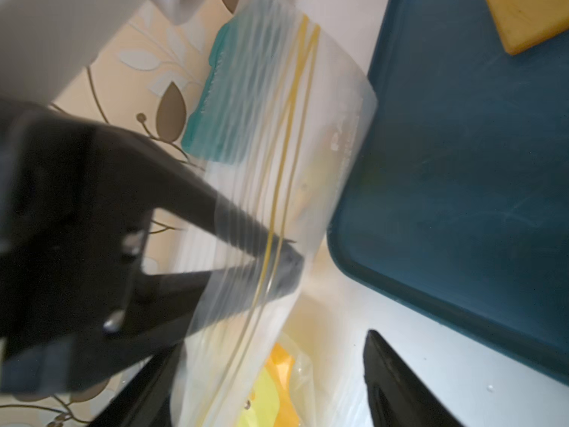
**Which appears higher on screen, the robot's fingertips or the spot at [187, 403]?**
The robot's fingertips

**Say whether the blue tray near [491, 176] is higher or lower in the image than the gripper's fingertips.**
Higher

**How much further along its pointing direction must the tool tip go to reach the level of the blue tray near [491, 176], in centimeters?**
Roughly 7.1 cm

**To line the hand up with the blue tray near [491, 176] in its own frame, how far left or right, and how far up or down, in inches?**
Right: 4.8 in and up: 1.4 in

